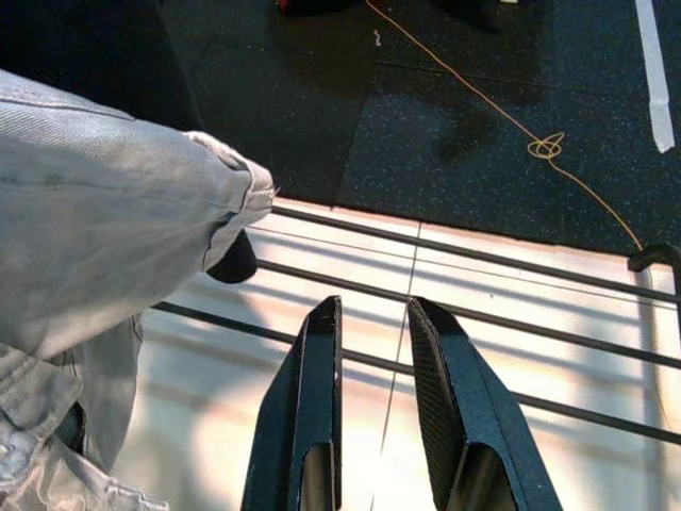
Query: Tell which is farther away: point column 259, row 333 or point column 476, row 465. Reply in plain English.
Result: Point column 259, row 333, I'd say.
Query: Need depth of point column 571, row 454 from the camera. [centimeters] Reply in plain English.
Result: The camera is 66.9 cm from point column 571, row 454.
Query: Please report the distance between the lens and point column 601, row 476. [centimeters] Reply in plain English.
Result: 65.5 cm from the camera.
Query: Point column 470, row 207 and point column 214, row 176: which one is nearer to the camera? Reply in plain English.
Result: Point column 214, row 176, it seems.
Query: I want to know how far point column 541, row 157 is from the camera. [centimeters] Reply in plain English.
Result: 95.6 cm from the camera.
